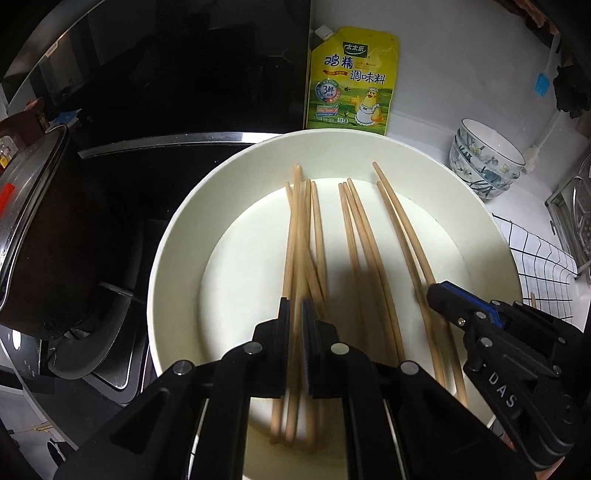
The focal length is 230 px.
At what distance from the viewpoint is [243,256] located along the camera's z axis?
0.619 ft

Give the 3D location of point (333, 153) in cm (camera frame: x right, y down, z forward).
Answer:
(3.7, -9.2, 20.5)

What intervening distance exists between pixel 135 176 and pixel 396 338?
38.9 cm

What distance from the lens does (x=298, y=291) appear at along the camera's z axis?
172 mm

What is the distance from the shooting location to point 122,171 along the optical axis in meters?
0.275

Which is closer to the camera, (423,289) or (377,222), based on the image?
(423,289)

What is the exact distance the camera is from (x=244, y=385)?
0.196 ft

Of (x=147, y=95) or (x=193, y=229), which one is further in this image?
(x=147, y=95)

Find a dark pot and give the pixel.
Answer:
(37, 229)

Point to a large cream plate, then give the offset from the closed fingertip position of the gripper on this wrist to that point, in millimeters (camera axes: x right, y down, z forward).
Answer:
(177,236), offset (-80, -42, 9)

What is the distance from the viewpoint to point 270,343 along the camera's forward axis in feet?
0.275

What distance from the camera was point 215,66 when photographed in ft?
0.651

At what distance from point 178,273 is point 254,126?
0.770 feet

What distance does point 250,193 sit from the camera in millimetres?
200

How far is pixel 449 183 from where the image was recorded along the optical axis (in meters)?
0.180

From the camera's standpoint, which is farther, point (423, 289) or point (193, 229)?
point (423, 289)

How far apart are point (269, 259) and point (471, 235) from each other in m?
0.203

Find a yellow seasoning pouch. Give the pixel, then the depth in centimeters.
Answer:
[351,77], 24.6 centimeters

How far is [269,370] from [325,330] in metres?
0.030

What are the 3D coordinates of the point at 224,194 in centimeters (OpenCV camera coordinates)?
(-5.8, -4.3, 17.6)
